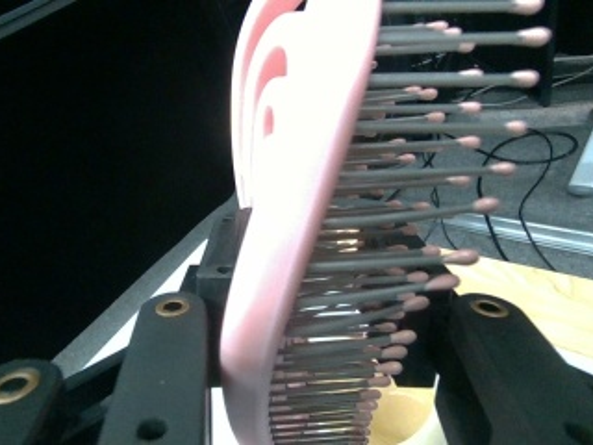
the spot at (x=71, y=138) depth (from camera)	3.4 feet
measured depth of the spot at (x=512, y=210)	4.2 feet
depth to the spot at (x=586, y=56)	5.0 feet
farther from viewpoint the spot at (x=453, y=388) vs the spot at (x=555, y=178)	The spot at (x=555, y=178)
3D dist the spot at (x=586, y=56) to the spot at (x=555, y=178)	1.8 feet
